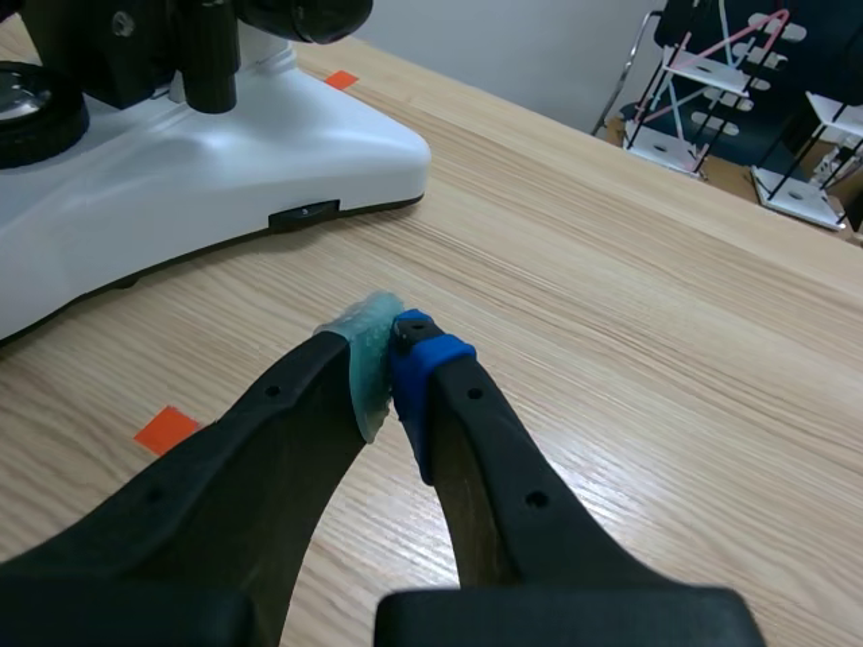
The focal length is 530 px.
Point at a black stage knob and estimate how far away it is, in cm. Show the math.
Pixel: (211, 74)
Opposite edges: (177, 57), (239, 57)
Span in the image = 239 - 177 = 62 px
Physical span ≈ 2.5 cm
Distance = focal length × physical span / span in the image = 530 × 2.5 / 62 = 21.4 cm
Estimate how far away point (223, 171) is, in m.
0.258
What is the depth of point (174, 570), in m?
0.060
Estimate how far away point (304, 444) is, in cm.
9.2
